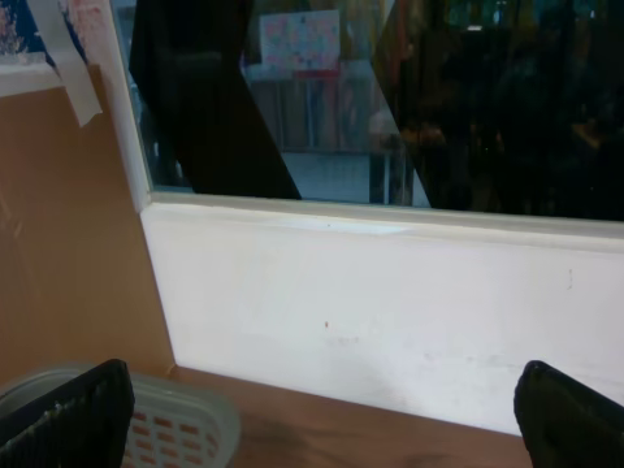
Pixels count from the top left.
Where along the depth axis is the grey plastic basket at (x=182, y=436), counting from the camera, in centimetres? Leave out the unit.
47.1
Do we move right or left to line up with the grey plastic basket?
left
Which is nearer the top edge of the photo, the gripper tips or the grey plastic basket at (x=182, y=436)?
the gripper tips
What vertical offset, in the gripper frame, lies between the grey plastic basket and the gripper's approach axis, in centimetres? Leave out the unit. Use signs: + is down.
+33.8
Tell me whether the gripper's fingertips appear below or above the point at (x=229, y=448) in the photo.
above
